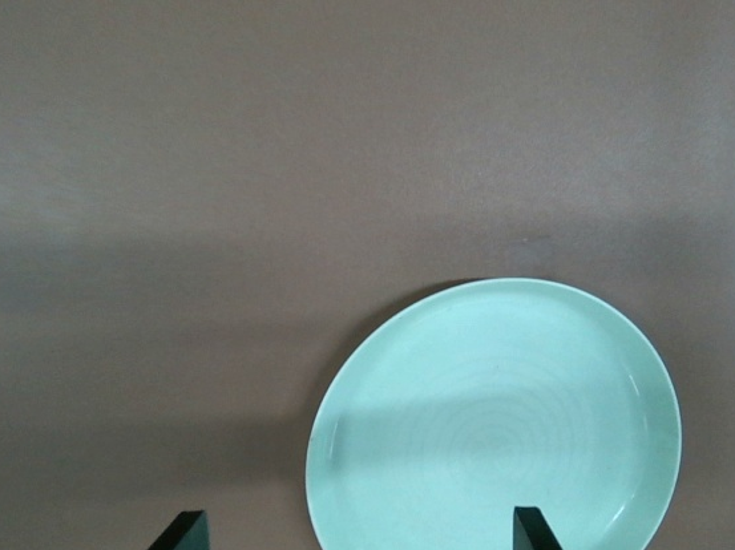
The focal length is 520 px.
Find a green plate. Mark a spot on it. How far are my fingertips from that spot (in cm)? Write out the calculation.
Where the fingertips would meet: at (363, 519), depth ≈ 16.4 cm
Green plate: at (495, 447), depth ≈ 26.0 cm
Ahead = object depth - fingertip depth = 26.0 - 16.4 = 9.6 cm
Right of the fingertips ≈ 6.0 cm
Down from the fingertips ≈ 0.0 cm
Straight-line distance = √(ahead² + right² + down²) = √(9.6² + 6.0² + 0.0²) = 11.3 cm
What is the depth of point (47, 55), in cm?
20.6
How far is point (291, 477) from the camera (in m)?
0.252
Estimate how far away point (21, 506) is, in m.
0.240
